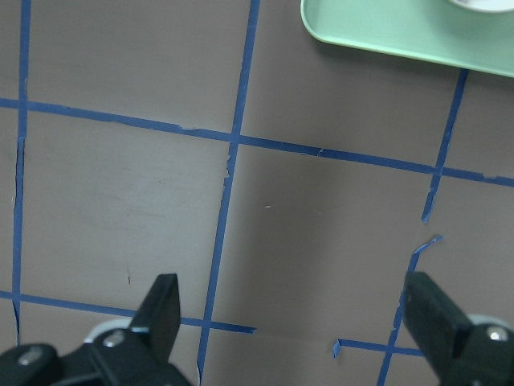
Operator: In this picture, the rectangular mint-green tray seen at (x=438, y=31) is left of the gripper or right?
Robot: Right.
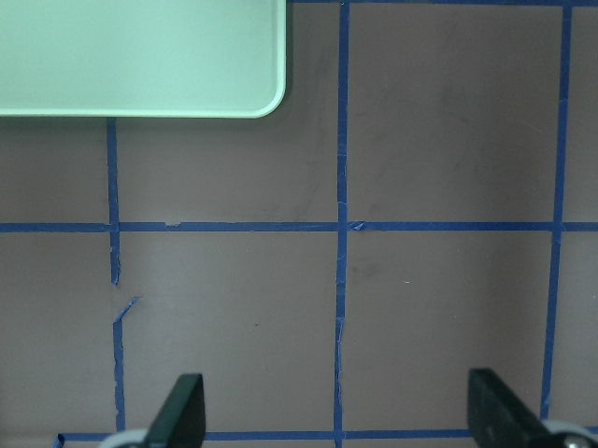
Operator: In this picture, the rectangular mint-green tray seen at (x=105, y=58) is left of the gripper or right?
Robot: Left.
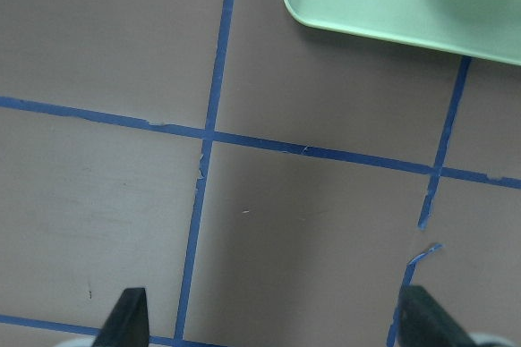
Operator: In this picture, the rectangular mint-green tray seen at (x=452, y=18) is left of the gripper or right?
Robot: Right.
